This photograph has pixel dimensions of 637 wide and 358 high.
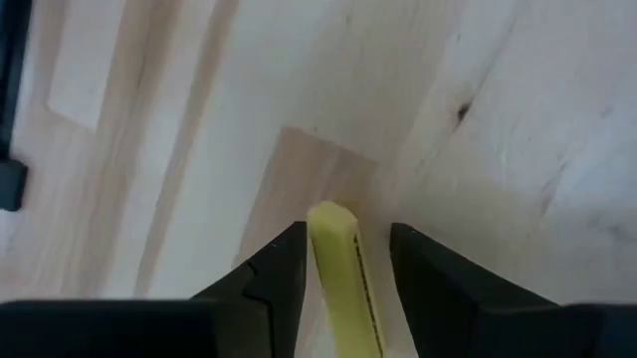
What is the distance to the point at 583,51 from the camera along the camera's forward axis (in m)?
0.088

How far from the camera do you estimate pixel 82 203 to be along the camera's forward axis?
0.496 ft

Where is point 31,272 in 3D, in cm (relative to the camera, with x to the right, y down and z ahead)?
(-15.0, 4.8, 16.7)

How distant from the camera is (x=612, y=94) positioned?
0.284ft

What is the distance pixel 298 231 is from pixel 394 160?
0.039 meters

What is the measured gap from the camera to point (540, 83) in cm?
9.1

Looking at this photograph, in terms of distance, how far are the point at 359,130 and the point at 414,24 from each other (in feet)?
0.121

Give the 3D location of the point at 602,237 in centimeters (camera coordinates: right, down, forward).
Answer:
(7.9, 1.6, 9.0)

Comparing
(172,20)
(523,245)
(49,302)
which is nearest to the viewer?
(49,302)

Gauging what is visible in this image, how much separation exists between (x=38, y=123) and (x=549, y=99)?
21.2cm

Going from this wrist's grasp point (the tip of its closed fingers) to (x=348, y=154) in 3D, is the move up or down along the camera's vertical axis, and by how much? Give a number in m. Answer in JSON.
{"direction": "up", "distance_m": 0.027}

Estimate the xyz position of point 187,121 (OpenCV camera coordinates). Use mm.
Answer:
(-53, -24, 129)

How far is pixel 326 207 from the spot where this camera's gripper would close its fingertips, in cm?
1.2

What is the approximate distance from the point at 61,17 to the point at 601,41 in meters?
0.205

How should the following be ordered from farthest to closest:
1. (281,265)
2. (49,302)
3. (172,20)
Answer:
(172,20), (281,265), (49,302)

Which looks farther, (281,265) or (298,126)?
(298,126)

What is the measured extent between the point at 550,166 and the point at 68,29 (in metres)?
0.198

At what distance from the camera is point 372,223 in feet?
0.359

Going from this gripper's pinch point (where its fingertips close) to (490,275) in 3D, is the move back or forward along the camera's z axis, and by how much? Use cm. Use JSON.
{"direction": "back", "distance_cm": 4.0}

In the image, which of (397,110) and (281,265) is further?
(397,110)

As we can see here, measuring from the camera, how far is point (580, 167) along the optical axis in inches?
3.54

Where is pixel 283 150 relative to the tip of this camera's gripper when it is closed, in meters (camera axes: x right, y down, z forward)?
(-0.024, -0.029, 0.008)

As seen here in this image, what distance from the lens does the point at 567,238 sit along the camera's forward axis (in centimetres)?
9.2

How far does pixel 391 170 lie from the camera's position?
0.106 m

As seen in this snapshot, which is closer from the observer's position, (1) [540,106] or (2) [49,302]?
(2) [49,302]

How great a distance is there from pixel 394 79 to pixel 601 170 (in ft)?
0.208

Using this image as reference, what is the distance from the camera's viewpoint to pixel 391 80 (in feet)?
0.340
